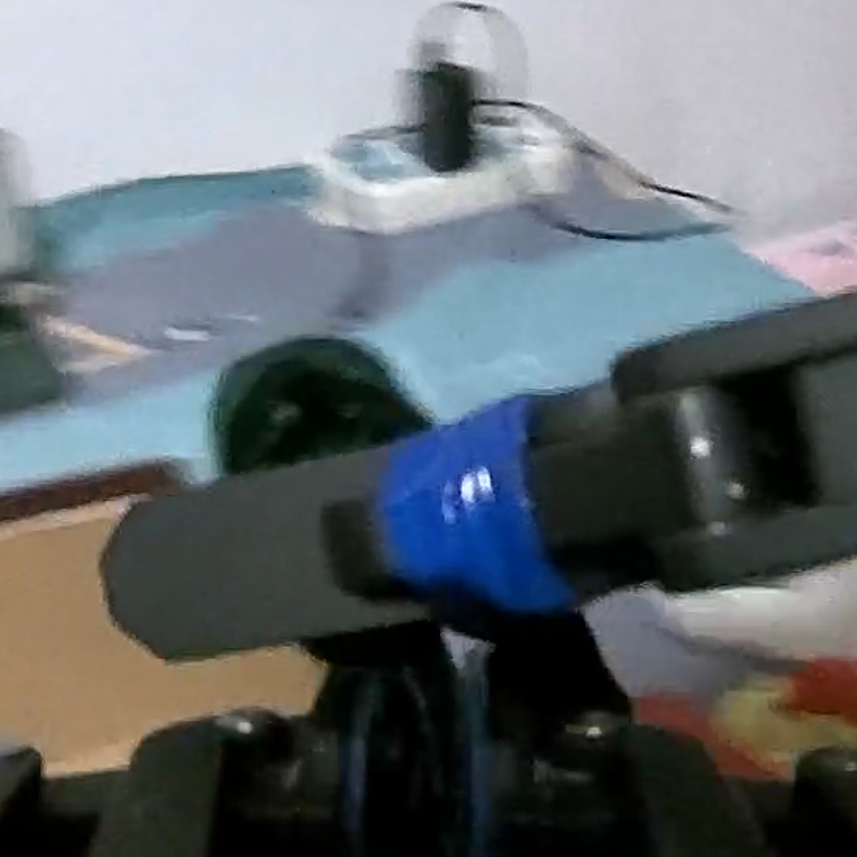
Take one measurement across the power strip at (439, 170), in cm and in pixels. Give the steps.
Actual size ≈ 18.1 cm
Opposite edges: (311, 198), (574, 141)
Size in the image = √((574 − 311)² + (198 − 141)²) = 269 px
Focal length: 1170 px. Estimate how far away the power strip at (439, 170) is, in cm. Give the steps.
Distance = focal length × actual size / size in the image = 1170 × 18.1 / 269 = 78.7 cm
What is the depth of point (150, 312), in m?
0.64
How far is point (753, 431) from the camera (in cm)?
8.3
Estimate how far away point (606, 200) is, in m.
0.77
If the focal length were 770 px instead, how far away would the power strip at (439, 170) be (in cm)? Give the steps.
Distance = focal length × actual size / size in the image = 770 × 18.1 / 269 = 51.8 cm
